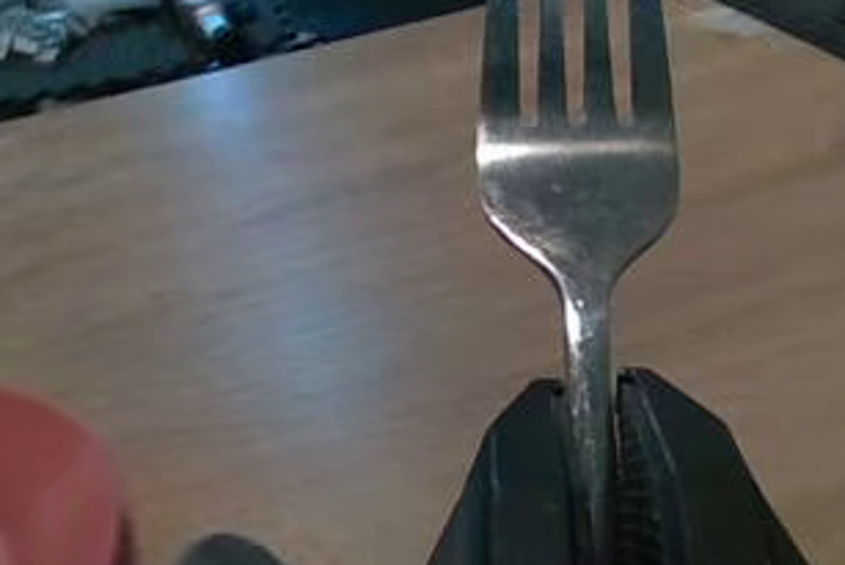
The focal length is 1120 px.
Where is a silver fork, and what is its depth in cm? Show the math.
Position in the image: (582, 191)
Edges: (486, 210), (675, 194)
Size in the image = √((675 - 486)² + (210 - 194)²) = 190 px
Physical size ≈ 2.1 cm
Distance = focal length · physical size / size in the image = 1120 · 2.1 / 190 = 12.4 cm
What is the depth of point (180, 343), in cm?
38.8
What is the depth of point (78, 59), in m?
1.507
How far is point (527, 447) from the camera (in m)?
0.092
